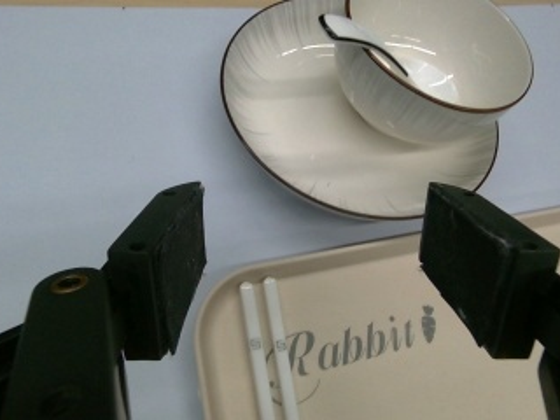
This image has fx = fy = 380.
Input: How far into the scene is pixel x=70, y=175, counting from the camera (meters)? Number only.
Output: 0.217
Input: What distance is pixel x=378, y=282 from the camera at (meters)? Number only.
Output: 0.214
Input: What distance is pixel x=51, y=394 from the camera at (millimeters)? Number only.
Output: 49
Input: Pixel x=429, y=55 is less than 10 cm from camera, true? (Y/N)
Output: N
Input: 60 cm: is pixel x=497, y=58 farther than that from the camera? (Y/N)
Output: N
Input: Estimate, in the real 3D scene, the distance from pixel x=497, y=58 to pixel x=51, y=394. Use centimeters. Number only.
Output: 27.3
